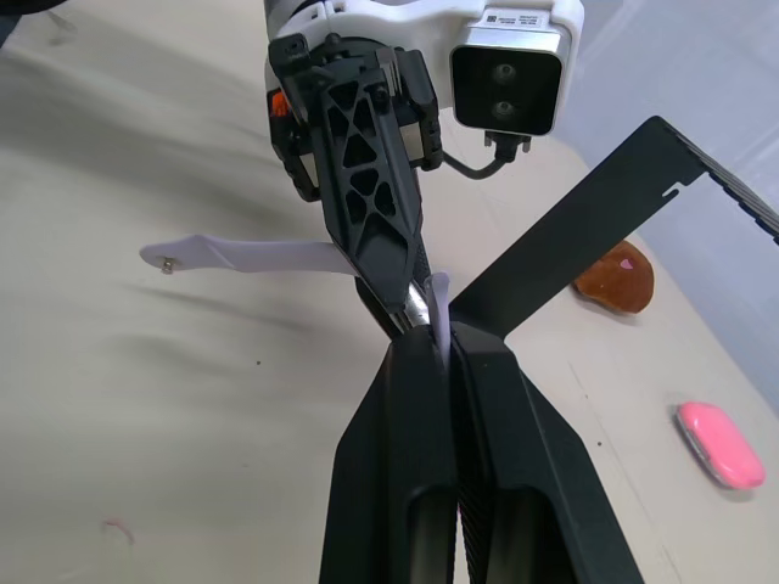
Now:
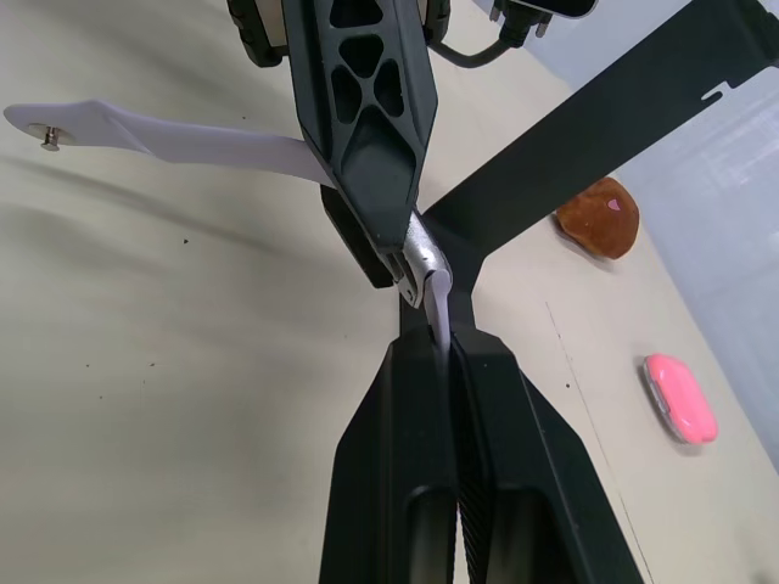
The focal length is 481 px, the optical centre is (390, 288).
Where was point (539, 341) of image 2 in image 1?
[568, 402]
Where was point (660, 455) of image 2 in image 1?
[705, 503]
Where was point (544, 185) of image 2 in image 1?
[547, 271]
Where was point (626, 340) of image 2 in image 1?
[656, 391]
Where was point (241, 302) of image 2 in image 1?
[308, 399]
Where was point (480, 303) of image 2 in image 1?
hidden
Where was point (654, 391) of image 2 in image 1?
[691, 439]
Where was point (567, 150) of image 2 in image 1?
[561, 243]
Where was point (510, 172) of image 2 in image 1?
[516, 264]
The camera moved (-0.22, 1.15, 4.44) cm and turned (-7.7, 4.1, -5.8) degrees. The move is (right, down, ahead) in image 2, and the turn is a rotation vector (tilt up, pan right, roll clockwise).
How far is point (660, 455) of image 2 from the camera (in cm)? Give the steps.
Match in image 1: (705, 503)
Lens distortion: small
Corrected for the turn = (705, 503) rotated by (7.7, -4.1, 5.8) degrees = (626, 448)
Shift in x = 626 − 660 = -34 px
Pixels from centre = 626 − 390 = 236 px
Depth = (focal length × move right − pixels from centre × move ahead) ÷ shift = (481 × (-0.22) − 236 × 4.44) ÷ (-34) = (-105.82 − 1047.84) ÷ (-34) = -1153.66 ÷ (-34) = 33.9 cm
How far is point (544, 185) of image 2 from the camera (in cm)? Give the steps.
Match in image 1: (547, 271)
Lens distortion: small
Corrected for the turn = (547, 271) rotated by (7.7, -4.1, 5.8) degrees = (515, 221)
Shift in y = 221 − 185 = 36 px
Pixels from centre = 221 − 288 = -67 px
Depth = (focal length × move down − pixels from centre × move ahead) ÷ shift = (481 × 1.15 − (-67) × 4.44) ÷ 36 = (553.15 − (-297.48)) ÷ 36 = 850.63 ÷ 36 = 23.6 cm
